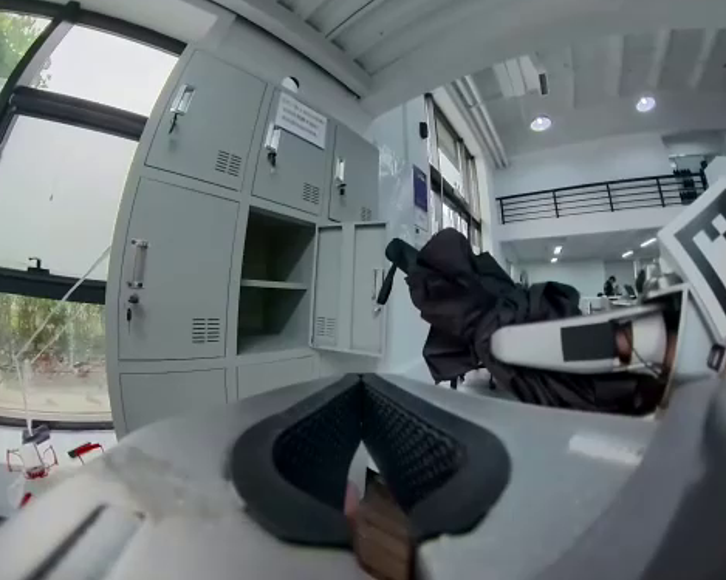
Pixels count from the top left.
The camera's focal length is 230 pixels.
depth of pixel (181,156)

Approximately 427 mm

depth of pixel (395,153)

Approximately 1847 mm

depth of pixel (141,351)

Approximately 403 mm

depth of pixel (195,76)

Approximately 396 mm

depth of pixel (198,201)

Approximately 478 mm

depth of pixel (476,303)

Approximately 158 mm

